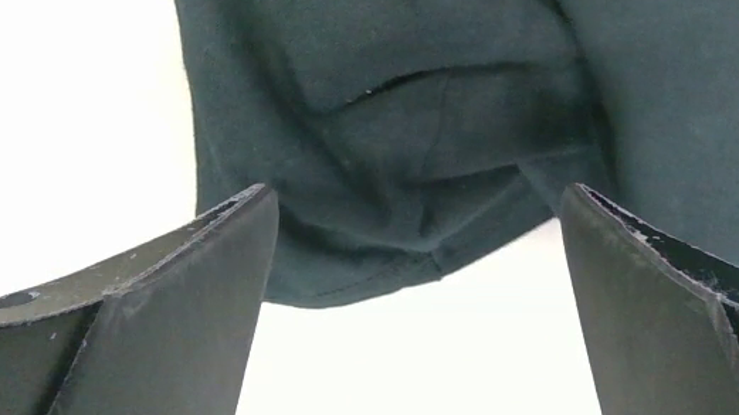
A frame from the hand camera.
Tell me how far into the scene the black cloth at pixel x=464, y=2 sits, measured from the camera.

7 in

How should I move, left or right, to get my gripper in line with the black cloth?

Right

